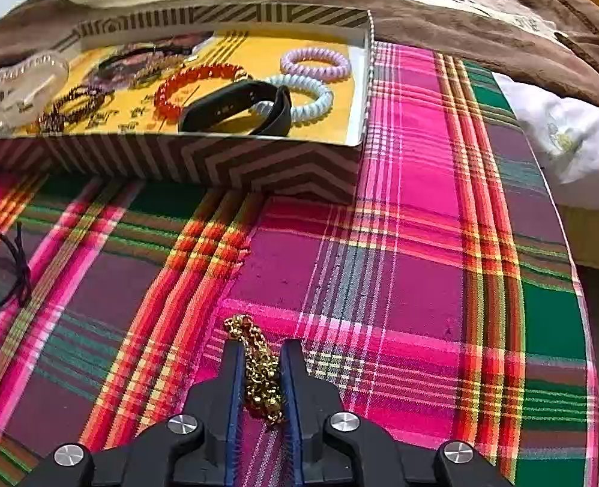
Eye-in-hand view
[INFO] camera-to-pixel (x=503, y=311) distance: 14.1 cm
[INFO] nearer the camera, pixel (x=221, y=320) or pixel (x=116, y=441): Pixel (x=116, y=441)
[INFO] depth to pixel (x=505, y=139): 22.4 cm
